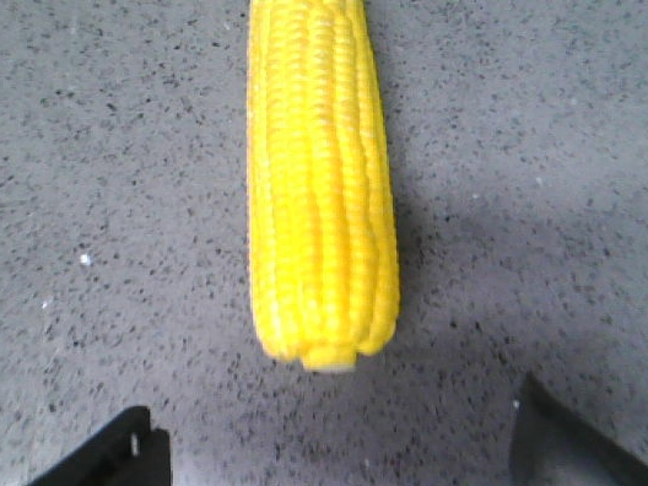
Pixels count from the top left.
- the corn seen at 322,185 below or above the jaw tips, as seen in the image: above
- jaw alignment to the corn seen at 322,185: 0.5 centimetres to the left and 3.0 centimetres up
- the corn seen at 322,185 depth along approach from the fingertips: 9.7 centimetres
